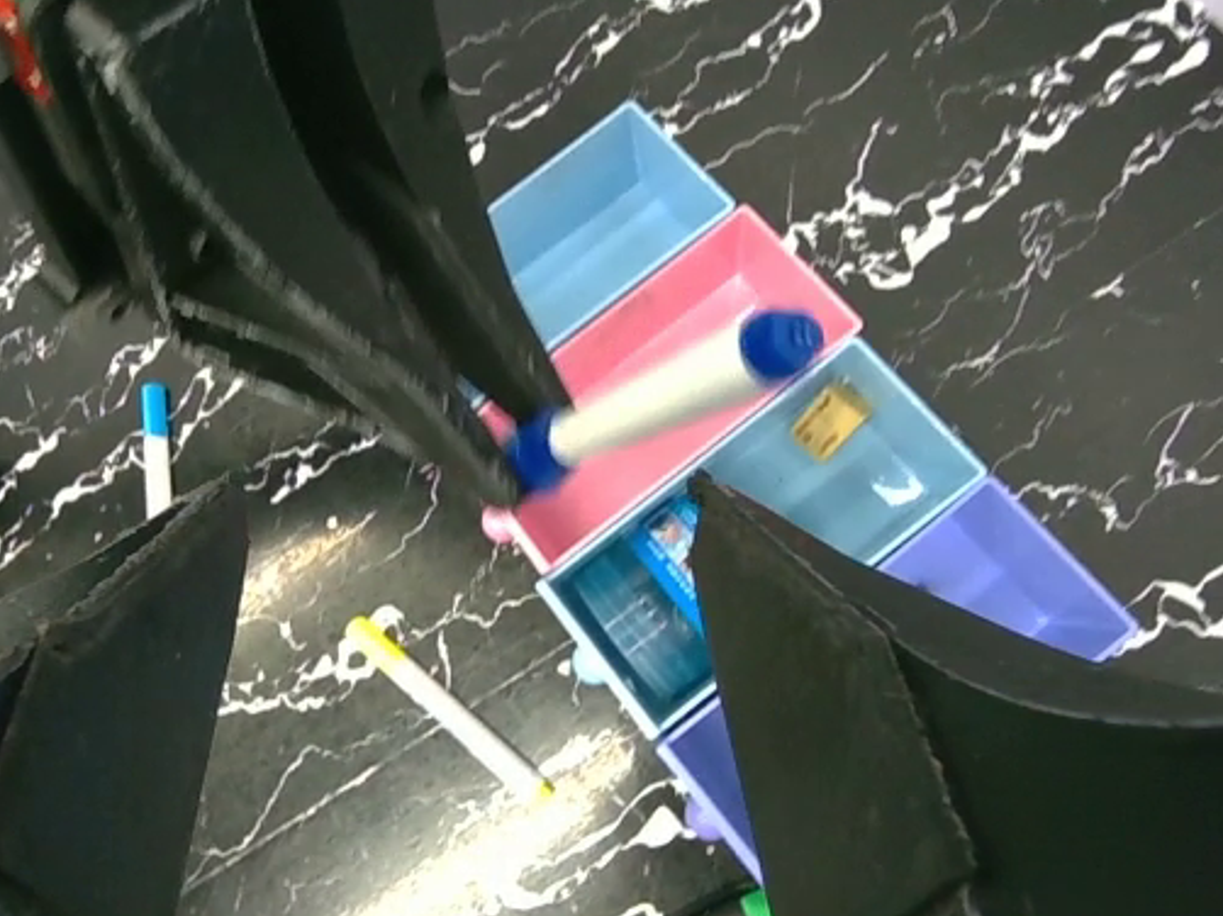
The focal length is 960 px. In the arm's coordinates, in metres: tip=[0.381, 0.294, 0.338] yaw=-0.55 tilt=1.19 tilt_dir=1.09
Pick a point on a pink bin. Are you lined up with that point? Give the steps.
Pink bin: pixel (719, 300)
Spot straight below the gripper: (577, 614)
Gap right in the picture ≈ 0.072 m
Gap up in the picture ≈ 0.154 m
Picture right, in the arm's axes = (cos(yaw), sin(yaw)) = (cos(-0.55), sin(-0.55)) = (0.853, -0.523)
Picture up, in the arm's axes = (-sin(yaw), cos(yaw)) = (0.523, 0.853)
Move = gap right · picture right + gap up · picture up = 0.072 · (0.853, -0.523) + 0.154 · (0.523, 0.853) = (0.142, 0.094) m
Target = tip + move = (0.381, 0.294) + (0.142, 0.094) = (0.523, 0.388) m
Distance to move = √(0.142² + 0.094²) = 0.170 m
Lined up (within 0.02 m)? 0.170 ≥ 0.02, so no
